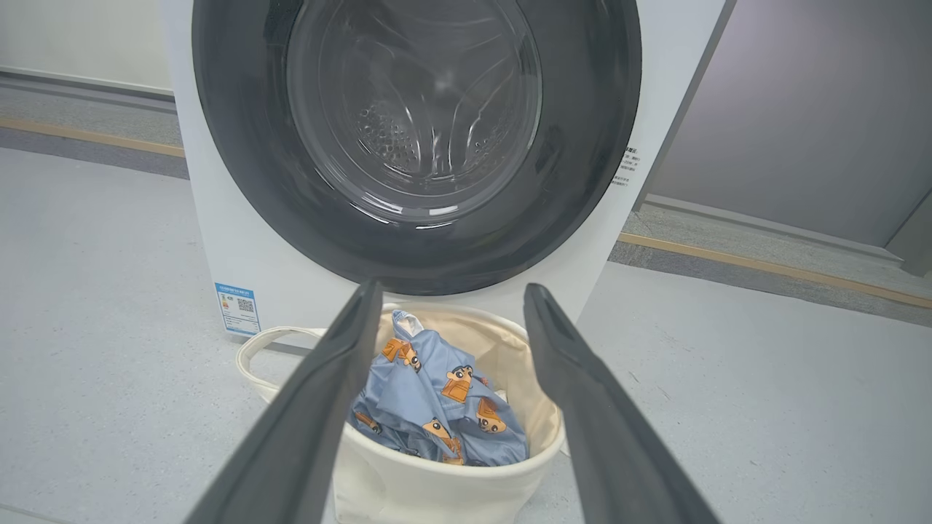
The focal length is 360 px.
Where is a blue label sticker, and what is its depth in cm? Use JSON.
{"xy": [237, 299], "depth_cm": 61.4}
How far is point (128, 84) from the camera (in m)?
1.224
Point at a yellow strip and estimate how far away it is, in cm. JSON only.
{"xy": [668, 246], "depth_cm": 121.6}
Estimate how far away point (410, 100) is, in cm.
45.7
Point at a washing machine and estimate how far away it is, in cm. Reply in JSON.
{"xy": [425, 137], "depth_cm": 48.1}
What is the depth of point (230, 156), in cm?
43.7
